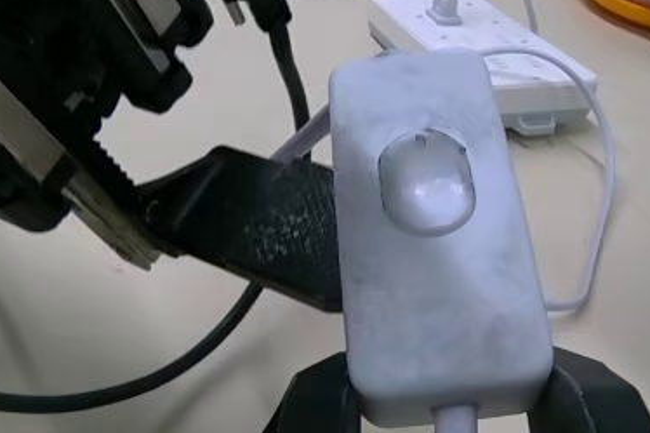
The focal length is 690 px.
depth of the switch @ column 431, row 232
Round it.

9 cm

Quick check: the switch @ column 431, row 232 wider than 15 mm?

Yes

